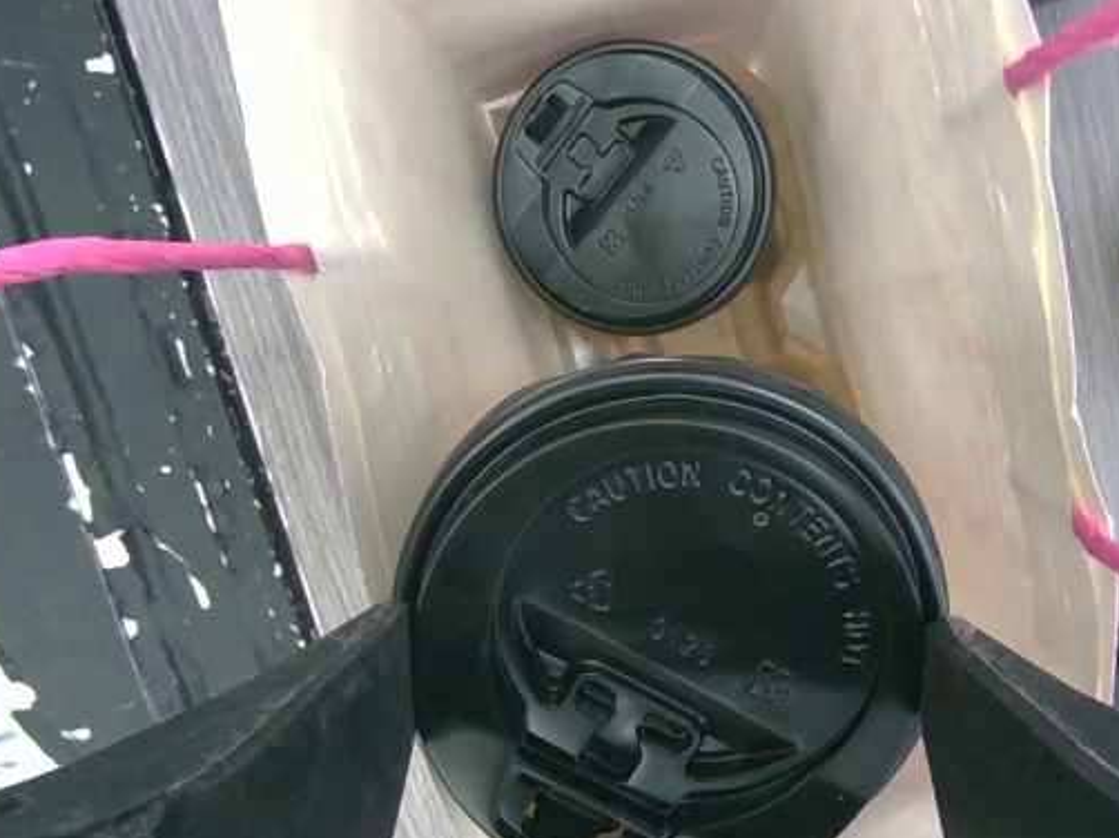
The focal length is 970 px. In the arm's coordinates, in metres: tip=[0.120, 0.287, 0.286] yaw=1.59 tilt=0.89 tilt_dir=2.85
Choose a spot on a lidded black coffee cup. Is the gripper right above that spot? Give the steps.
Lidded black coffee cup: at (658, 611)
Where the gripper would land: (668, 626)
Gap right in the image: about -0.004 m
Gap up in the image: about 0.004 m
Image right, in the arm's axes = (cos(yaw), sin(yaw)) = (cos(1.59), sin(1.59)) = (-0.019, 1.000)
Image up, in the arm's axes = (-sin(yaw), cos(yaw)) = (-1.000, -0.019)
Move = gap right * image right + gap up * image up = -0.004 * (-0.019, 1.000) + 0.004 * (-1.000, -0.019) = (-0.004, -0.004) m
Target = tip + move = (0.120, 0.287) + (-0.004, -0.004) = (0.116, 0.283) m
Distance to move = sqrt((-0.004)^2 + (-0.004)^2) = 0.006 m
Lined up (within 0.02 m)? 0.006 < 0.02, so yes
